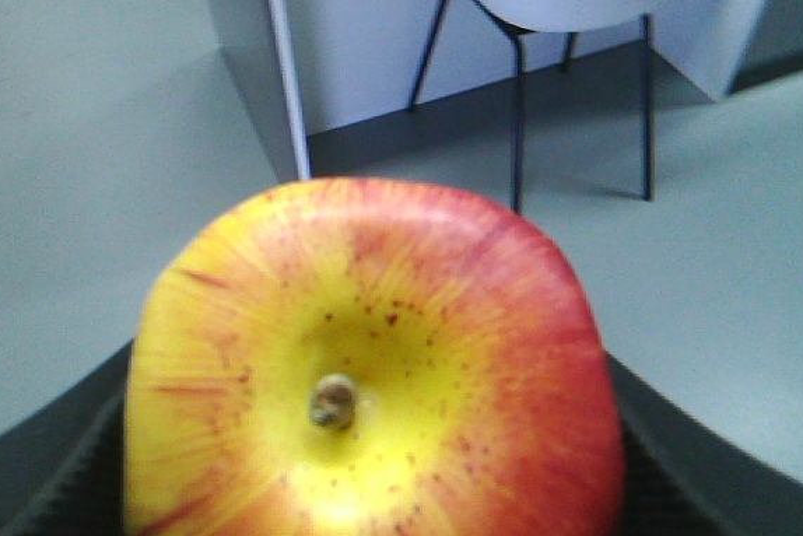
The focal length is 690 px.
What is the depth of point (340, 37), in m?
1.62
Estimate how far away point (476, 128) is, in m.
1.84
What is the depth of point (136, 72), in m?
2.02
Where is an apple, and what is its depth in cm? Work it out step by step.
Pixel: (368, 378)
Endpoints: (130, 368), (606, 368)
Apparent span = 606 − 130 = 476 px
Actual span ≈ 6.3 cm
Distance = focal length × actual span / apparent span = 690 × 6.3 / 476 = 9.1 cm
